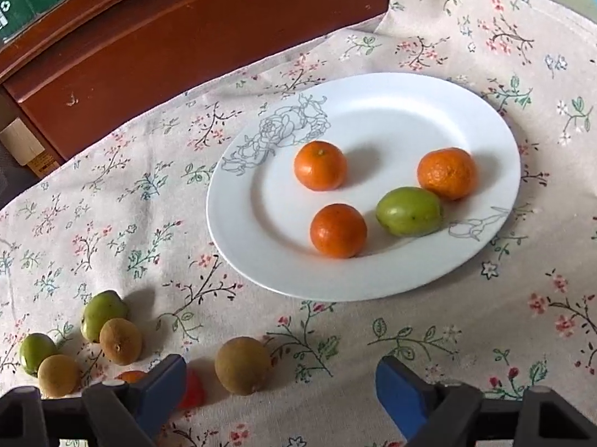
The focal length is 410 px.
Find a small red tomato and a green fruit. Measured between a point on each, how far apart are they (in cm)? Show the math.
Small red tomato: pixel (194, 401), depth ≈ 20.3 cm
Green fruit: pixel (408, 211), depth ≈ 19.9 cm
Difference across the image ≈ 14.7 cm
Depth difference = 20.3 - 19.9 = 0.4 cm
Distance = √(difference across the image² + depth difference²) = √(14.7² + 0.4²) = 14.7 cm
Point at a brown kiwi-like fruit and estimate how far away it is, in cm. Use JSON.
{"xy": [121, 339], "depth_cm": 23.2}
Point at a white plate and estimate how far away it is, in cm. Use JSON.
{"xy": [383, 118], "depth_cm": 28.1}
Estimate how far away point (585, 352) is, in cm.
14.9
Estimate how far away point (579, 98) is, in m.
0.185
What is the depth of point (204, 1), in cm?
31.8
